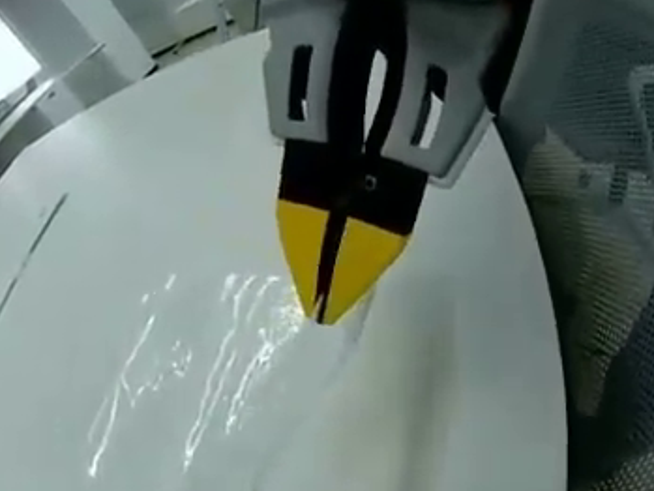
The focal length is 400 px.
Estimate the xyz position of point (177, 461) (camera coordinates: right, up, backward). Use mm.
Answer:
(-85, -126, -195)

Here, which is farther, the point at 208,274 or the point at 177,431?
the point at 208,274

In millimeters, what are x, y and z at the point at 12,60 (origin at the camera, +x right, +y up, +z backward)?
(-3904, 2820, -3688)

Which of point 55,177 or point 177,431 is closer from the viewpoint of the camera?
point 177,431

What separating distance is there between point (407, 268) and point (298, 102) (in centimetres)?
14.1

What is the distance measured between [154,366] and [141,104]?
2.045 feet

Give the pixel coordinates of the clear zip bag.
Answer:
(193,366)

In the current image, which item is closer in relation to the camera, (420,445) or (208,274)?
(420,445)

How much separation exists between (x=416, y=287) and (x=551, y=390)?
101 millimetres

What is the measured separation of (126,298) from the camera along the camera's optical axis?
0.31 metres

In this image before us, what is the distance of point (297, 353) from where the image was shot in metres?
0.23

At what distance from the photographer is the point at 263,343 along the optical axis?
23.8 cm

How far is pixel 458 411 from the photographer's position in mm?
179

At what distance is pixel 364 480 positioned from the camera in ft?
0.55

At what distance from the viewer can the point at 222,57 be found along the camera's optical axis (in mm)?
705

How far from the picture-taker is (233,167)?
39.1 centimetres

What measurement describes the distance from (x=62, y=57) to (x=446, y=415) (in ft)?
16.70

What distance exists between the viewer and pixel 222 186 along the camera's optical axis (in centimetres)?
37.3
